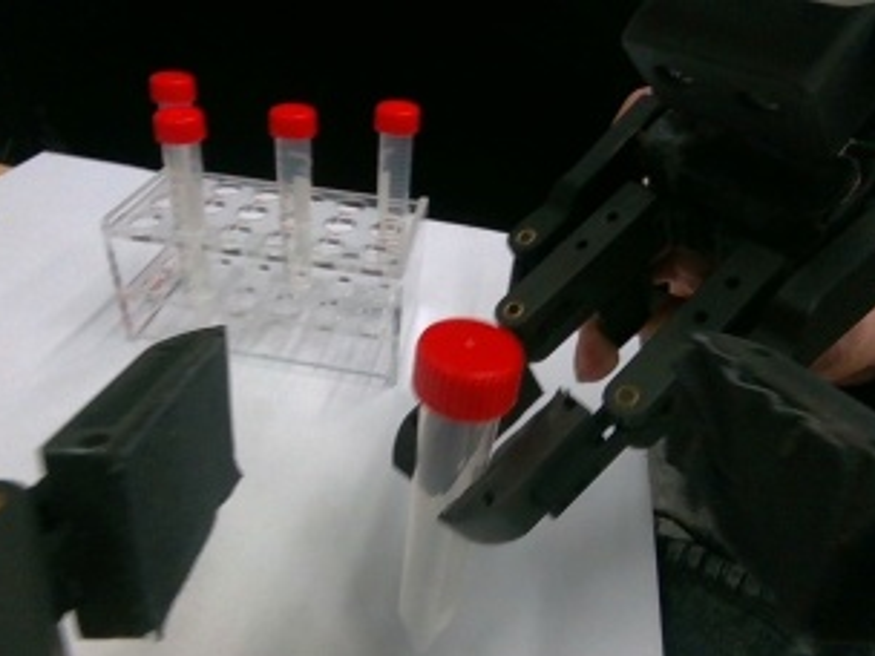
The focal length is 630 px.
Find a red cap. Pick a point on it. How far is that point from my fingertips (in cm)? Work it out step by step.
Where the fingertips would meet: at (451, 382), depth ≈ 11.2 cm
Red cap: at (467, 352), depth ≈ 12.2 cm
Ahead = object depth − fingertip depth = 12.2 − 11.2 = 1.0 cm
Right of the fingertips ≈ 0.4 cm
Down from the fingertips ≈ -0.5 cm
Total distance = √(ahead² + right² + down²) = √(1.0² + 0.4² + (-0.5)²) = 1.2 cm
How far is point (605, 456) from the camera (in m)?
0.136
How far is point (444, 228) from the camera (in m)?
0.478
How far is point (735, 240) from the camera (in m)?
0.144
